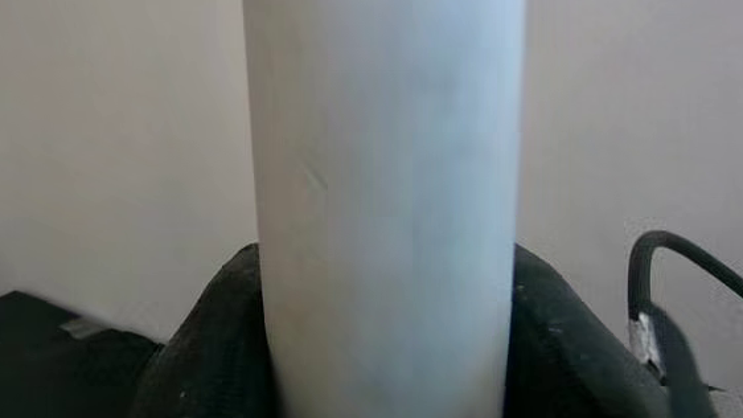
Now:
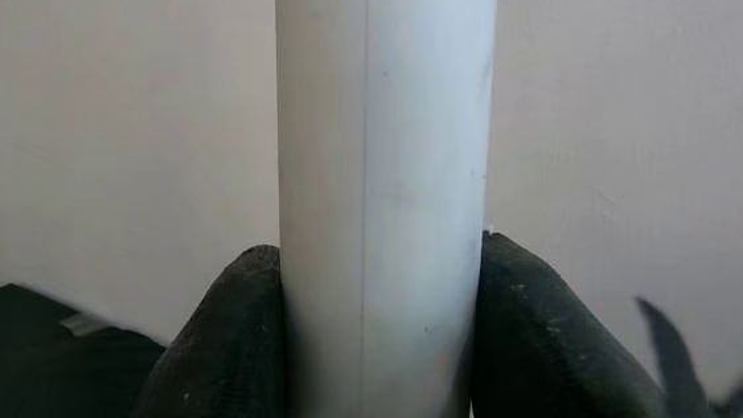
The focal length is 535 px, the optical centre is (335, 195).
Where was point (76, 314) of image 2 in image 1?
[76, 318]
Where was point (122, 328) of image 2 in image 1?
[121, 330]
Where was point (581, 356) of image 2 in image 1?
on the gripper
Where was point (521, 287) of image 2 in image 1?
on the gripper
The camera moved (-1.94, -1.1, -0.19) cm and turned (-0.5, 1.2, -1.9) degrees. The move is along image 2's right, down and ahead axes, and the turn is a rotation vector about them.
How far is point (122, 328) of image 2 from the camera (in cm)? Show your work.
Match in image 1: (121, 330)
Lens distortion: small
With the camera's turn undone = (121, 330) rotated by (0.5, -1.2, 1.9) degrees = (104, 319)
Disparity in x = 104 − 122 = -18 px
Pixels from centre = 104 − 335 = -231 px
Depth = (focal length × move right − pixels from centre × move ahead) / disparity = (535 × (-1.94) − (-231) × (-0.19)) / (-18) = (-1037.9 − 43.89) / (-18) = -1081.79 / (-18) = 60.1 cm
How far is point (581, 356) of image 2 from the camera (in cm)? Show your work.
Match in image 1: it moves with the camera, so can't triangulate
Depth by eye ≈ 6.0 cm
